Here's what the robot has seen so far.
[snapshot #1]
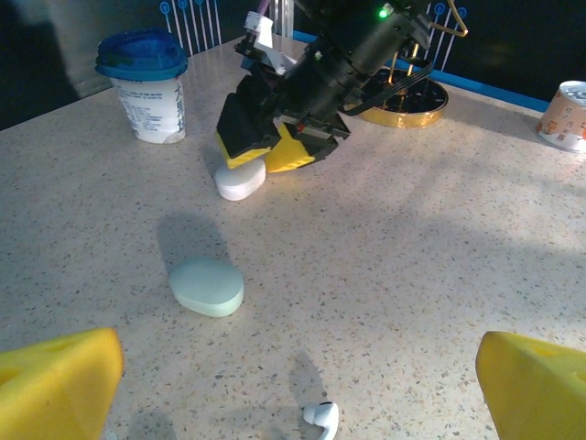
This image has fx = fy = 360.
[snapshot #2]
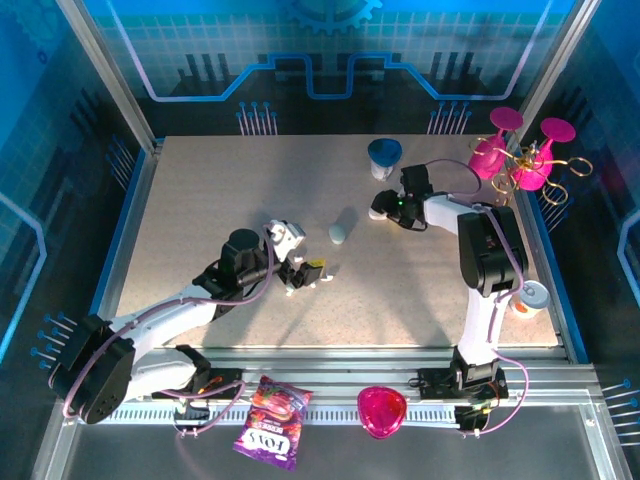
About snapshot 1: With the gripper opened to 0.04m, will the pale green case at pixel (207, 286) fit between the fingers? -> No.
